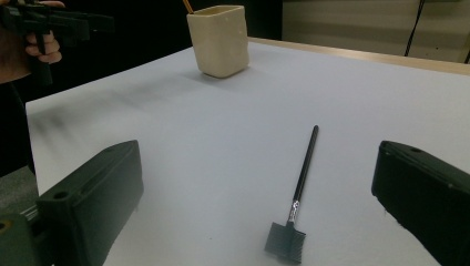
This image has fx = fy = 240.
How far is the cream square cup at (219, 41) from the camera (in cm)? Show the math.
Physical size: about 9.8 cm
Edges: (192, 45), (246, 38)
Apparent size = sqrt((246 - 192)^2 + (45 - 38)^2) = 54 px
Distance from the camera = focal length * physical size / apparent size = 240 * 9.8 / 54 = 43.6 cm
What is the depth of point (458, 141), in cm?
23.0
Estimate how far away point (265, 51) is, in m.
0.539
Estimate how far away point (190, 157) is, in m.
0.270
